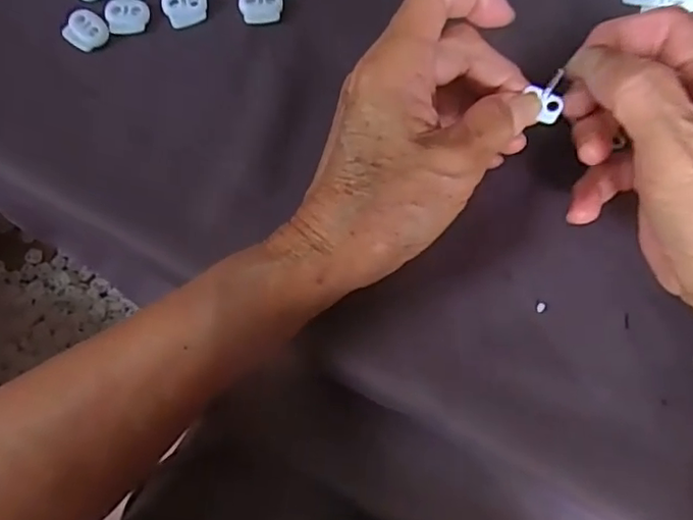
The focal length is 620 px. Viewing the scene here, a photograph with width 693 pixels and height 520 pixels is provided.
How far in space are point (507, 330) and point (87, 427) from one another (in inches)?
6.93

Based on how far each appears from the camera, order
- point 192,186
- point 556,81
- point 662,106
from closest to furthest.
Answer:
point 662,106 < point 556,81 < point 192,186

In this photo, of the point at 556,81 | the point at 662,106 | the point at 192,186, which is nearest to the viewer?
the point at 662,106

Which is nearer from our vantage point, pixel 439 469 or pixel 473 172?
pixel 473 172

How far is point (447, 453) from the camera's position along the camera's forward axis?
319 mm

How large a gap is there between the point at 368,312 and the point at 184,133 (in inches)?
4.94

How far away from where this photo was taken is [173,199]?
29.2 centimetres

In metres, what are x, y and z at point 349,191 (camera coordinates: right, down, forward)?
(0.001, -0.026, 0.233)

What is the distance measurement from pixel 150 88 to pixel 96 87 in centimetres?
2.9

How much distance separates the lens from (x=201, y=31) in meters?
0.31

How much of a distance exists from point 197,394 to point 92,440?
4.0 centimetres

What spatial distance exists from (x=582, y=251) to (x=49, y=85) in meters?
0.28

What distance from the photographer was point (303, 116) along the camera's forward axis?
0.30m

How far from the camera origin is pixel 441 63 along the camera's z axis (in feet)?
0.85

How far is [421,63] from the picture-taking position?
239 mm

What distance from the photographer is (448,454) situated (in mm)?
318

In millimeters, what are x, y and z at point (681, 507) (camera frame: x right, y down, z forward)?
(139, 102, 268)

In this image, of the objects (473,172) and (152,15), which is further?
(152,15)

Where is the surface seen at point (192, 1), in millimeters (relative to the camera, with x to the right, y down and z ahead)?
(-80, -134, 313)

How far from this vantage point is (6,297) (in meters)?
0.80

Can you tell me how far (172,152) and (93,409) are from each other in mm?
128

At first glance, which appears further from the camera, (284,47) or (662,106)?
(284,47)

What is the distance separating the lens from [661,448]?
27.1 cm
